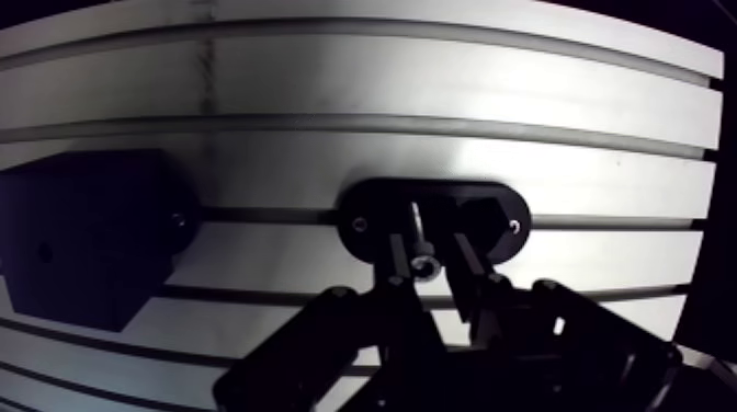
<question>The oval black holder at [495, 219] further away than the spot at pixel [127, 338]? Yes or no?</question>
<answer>No.</answer>
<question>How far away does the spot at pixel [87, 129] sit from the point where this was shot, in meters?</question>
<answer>The depth is 0.214 m.</answer>
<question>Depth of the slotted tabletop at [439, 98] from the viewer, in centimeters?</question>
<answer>Its depth is about 20.5 cm.</answer>
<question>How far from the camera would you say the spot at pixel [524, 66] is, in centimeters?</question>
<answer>Depth: 20.0 cm.</answer>
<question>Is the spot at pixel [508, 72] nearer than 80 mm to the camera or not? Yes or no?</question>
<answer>No.</answer>
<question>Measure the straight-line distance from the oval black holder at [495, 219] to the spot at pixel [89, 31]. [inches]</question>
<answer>Best guess: 9.8 in.</answer>
